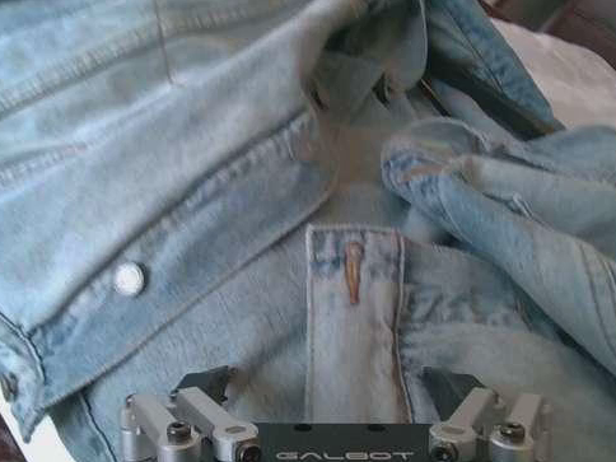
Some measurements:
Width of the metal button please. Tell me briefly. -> Approximately 16 millimetres.
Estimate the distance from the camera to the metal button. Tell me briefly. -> I'd estimate 230 millimetres.
